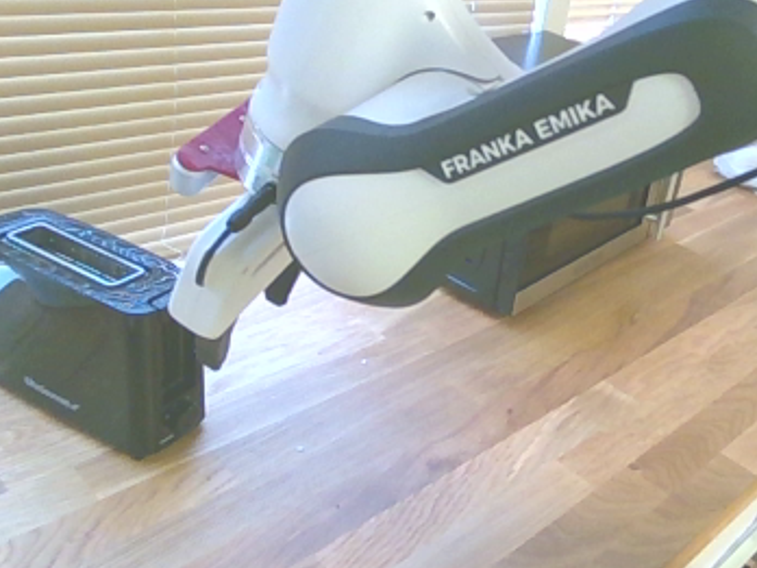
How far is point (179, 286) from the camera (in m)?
0.53
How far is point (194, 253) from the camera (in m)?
0.52
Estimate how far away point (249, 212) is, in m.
0.52
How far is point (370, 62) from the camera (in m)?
0.47
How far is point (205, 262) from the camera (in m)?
0.50
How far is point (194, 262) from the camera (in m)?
0.52
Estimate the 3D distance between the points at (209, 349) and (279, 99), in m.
0.22
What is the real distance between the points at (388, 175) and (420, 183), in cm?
1.6
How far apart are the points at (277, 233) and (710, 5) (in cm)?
31.8
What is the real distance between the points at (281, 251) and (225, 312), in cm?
6.3
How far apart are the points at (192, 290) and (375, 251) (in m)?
0.18
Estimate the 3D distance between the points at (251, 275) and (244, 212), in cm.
5.3
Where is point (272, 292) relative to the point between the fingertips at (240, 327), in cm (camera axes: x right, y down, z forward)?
2.0, -2.6, 2.5
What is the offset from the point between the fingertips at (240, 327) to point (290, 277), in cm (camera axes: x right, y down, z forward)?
3.8, -3.9, 0.8
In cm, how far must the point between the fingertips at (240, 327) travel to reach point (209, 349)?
5.8
